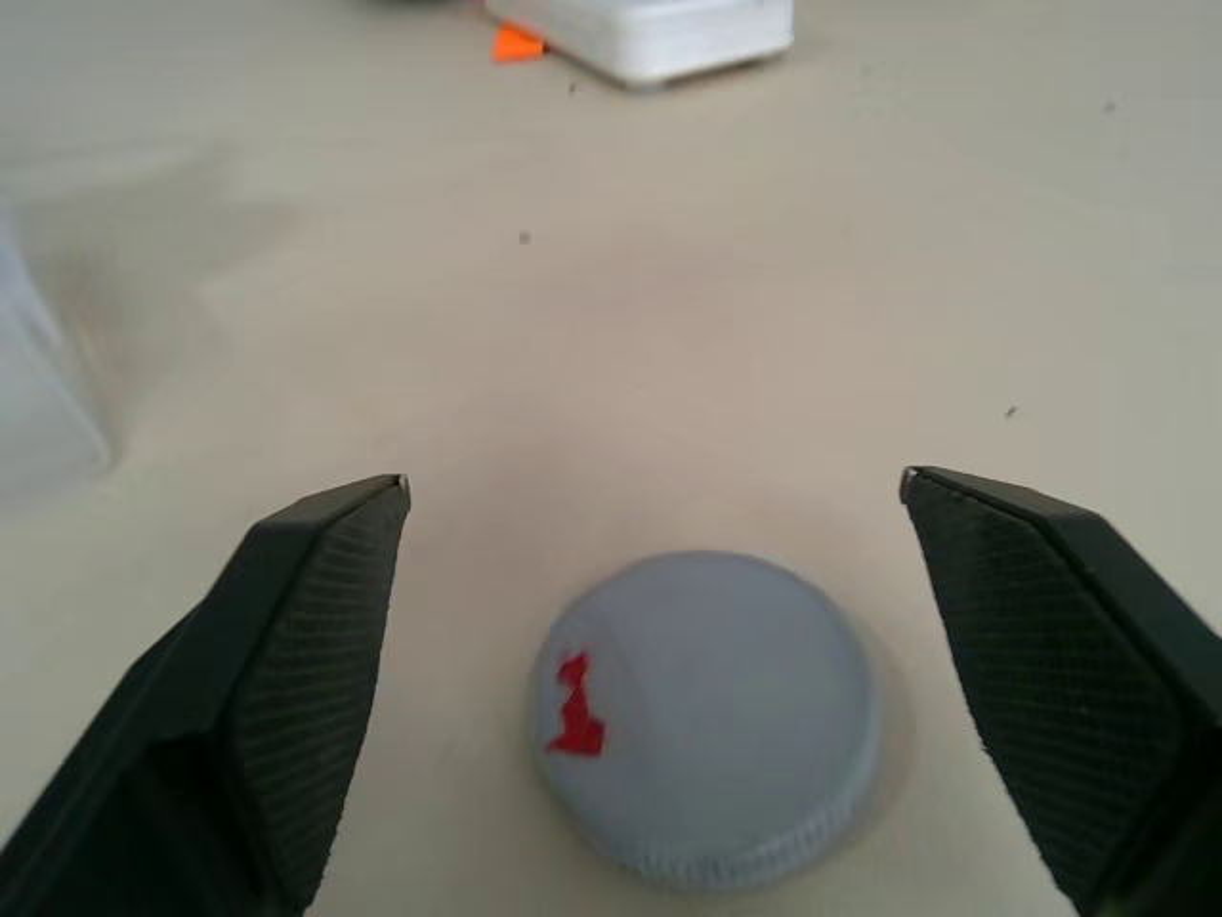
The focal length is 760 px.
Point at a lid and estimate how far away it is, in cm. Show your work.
Position in the image: (709, 713)
Opposite edges: (613, 575), (806, 866)
Span in the image = √((806 − 613)² + (866 − 575)²) = 349 px
True span ≈ 5.3 cm
Depth = focal length × true span ÷ span in the image = 760 × 5.3 ÷ 349 = 11.5 cm
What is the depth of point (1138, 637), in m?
0.061
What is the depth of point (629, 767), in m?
0.108
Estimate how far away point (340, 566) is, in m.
0.077
